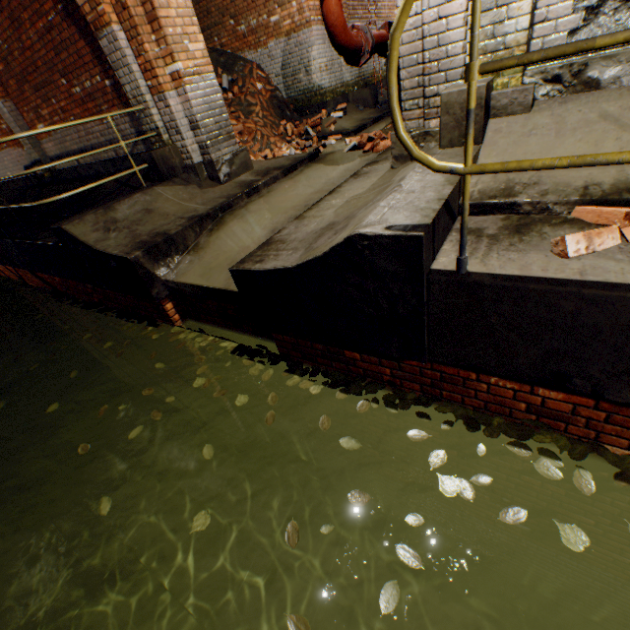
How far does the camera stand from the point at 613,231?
1.67m

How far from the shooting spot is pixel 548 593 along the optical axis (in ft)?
11.8

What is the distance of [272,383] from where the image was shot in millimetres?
4402

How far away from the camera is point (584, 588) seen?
316 centimetres

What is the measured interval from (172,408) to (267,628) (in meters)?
4.53

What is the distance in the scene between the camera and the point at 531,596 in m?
3.69

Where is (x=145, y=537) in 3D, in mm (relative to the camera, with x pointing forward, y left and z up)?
(6000, 3234, -4247)

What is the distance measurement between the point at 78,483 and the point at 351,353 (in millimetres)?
8216

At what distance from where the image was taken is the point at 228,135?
5.41m

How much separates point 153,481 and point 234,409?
3026mm

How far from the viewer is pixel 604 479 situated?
7.12 feet

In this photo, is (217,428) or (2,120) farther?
(2,120)

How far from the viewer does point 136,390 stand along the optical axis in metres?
8.20

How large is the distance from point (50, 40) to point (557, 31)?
24.5 ft

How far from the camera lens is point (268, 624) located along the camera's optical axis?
4.61 meters

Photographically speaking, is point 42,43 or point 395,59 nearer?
point 395,59

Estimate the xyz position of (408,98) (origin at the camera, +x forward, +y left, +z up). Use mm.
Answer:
(3355, -991, 2302)

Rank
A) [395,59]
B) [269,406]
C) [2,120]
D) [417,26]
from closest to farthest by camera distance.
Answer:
[395,59] → [417,26] → [269,406] → [2,120]

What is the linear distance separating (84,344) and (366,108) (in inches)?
408

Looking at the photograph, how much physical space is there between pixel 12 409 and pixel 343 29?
12.7 meters

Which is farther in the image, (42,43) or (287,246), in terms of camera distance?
(42,43)

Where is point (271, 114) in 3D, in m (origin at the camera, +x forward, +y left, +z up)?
(8.52, 1.18, 5.42)

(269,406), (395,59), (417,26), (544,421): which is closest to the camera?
(395,59)
